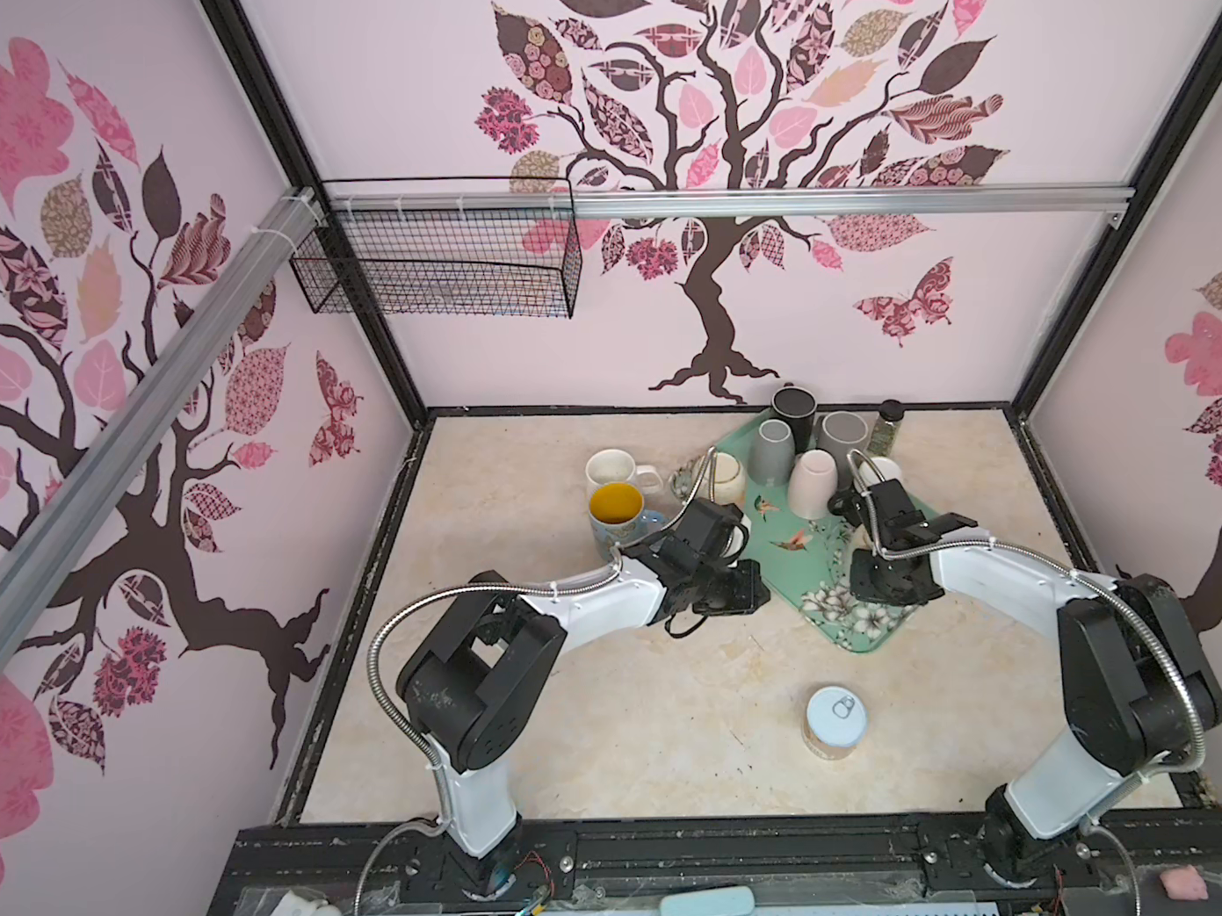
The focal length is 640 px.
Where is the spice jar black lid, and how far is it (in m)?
(882, 439), 1.126 m
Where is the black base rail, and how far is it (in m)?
(948, 858), 0.751 m
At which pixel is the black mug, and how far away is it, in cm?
(794, 403), 111.1 cm
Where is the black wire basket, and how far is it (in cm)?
(408, 234), 95.0 cm
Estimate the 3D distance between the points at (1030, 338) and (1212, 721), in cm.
86.8
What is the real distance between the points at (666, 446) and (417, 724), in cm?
72.9
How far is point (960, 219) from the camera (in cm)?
100.8
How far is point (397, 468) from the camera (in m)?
1.198
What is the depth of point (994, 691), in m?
0.898
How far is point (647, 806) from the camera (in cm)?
79.8
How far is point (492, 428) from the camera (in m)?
1.210
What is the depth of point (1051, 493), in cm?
117.5
